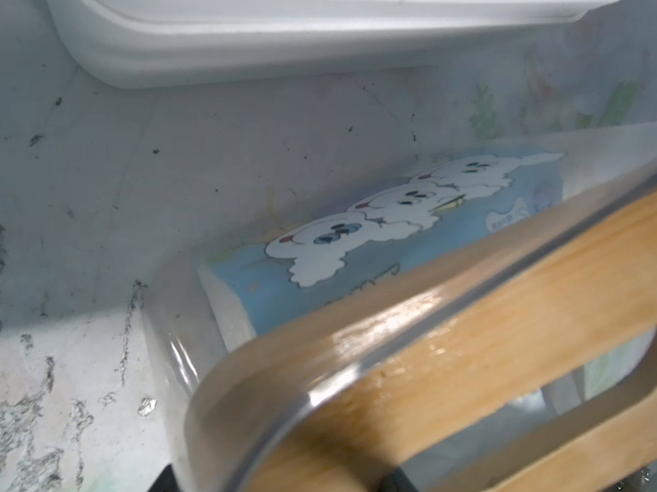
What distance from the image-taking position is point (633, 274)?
0.094 m

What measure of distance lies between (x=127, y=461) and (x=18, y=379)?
5.4cm

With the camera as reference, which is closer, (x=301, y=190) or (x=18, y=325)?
(x=18, y=325)

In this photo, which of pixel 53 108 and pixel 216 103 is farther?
pixel 216 103

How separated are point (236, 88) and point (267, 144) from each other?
23 mm

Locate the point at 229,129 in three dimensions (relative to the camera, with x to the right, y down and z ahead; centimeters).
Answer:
(-3.9, -4.2, 13.6)

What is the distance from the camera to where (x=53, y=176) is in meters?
0.107

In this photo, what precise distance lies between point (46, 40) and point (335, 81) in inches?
4.18

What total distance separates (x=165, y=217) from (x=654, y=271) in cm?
14.3

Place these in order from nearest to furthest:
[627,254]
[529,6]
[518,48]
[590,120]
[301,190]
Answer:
[627,254] → [529,6] → [301,190] → [518,48] → [590,120]

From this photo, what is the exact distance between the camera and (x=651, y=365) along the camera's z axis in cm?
12.1

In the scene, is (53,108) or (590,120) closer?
(53,108)

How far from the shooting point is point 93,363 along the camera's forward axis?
0.122m

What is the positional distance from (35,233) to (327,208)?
4.30 inches

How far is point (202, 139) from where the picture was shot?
0.431 feet

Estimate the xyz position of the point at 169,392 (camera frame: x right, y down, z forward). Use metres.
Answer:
(-0.066, 0.057, 0.137)

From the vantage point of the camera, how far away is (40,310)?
0.362 ft

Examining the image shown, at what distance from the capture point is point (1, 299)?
0.340ft

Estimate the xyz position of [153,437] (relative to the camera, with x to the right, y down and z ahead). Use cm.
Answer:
(-7.5, 7.7, 14.0)

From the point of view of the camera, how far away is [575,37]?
24.7 cm

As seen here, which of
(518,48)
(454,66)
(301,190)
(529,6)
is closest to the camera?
(529,6)

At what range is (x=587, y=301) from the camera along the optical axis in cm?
8.9

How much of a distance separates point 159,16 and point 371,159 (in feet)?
0.405
